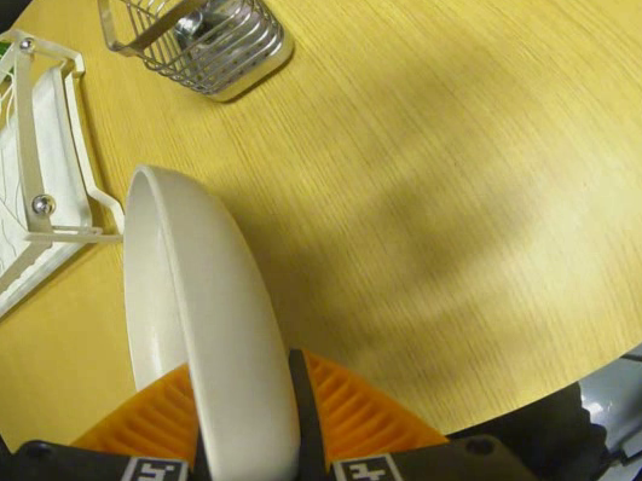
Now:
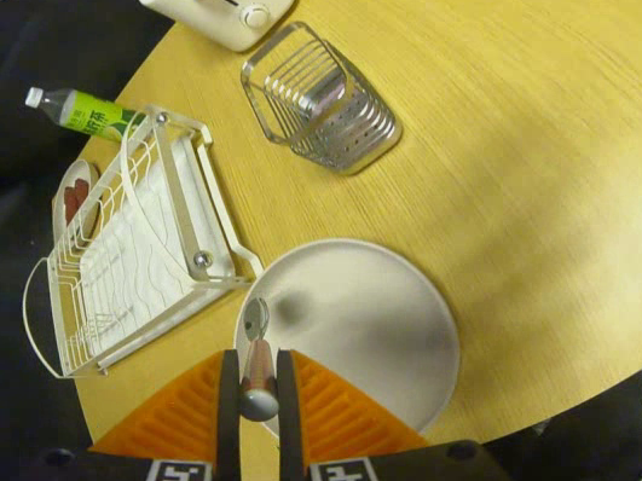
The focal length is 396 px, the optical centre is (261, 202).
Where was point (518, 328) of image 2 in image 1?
[432, 303]
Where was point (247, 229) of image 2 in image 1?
[110, 170]
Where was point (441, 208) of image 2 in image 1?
[336, 144]
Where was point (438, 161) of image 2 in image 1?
[335, 87]
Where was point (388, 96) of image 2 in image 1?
[280, 9]
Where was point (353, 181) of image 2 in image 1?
[230, 110]
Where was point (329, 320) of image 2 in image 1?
[195, 282]
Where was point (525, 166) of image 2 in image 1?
[448, 97]
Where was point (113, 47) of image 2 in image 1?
out of view
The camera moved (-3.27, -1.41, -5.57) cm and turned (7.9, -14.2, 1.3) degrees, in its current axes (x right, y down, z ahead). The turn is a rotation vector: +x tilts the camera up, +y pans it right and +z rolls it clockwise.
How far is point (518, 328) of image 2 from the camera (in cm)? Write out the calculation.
Same point in image 1: (432, 303)
Lens distortion: too large to triangulate
Depth ≈ 19.3 cm
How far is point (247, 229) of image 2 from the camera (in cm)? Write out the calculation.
Same point in image 1: (110, 170)
Lens distortion: too large to triangulate
Depth ≈ 38.8 cm
